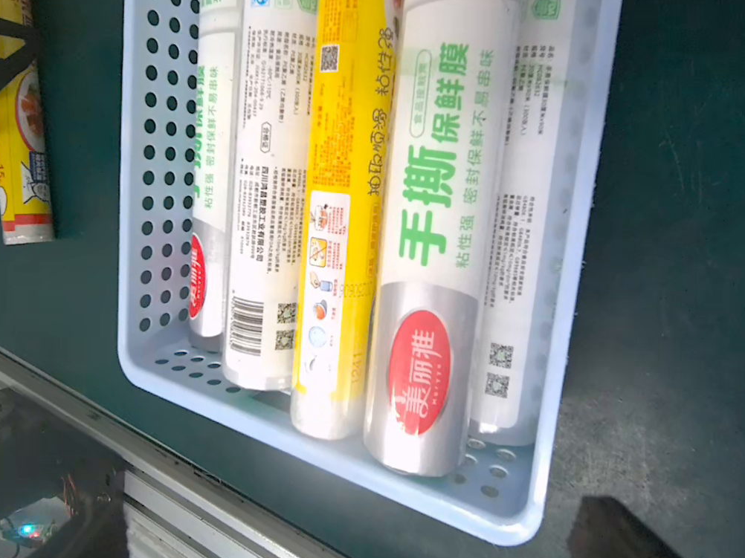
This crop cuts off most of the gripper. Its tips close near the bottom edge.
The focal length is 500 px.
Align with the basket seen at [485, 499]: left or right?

Right.

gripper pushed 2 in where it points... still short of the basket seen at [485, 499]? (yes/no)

yes

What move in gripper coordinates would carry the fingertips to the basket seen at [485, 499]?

2.3 in to the right, 3.9 in down, 3.5 in forward.

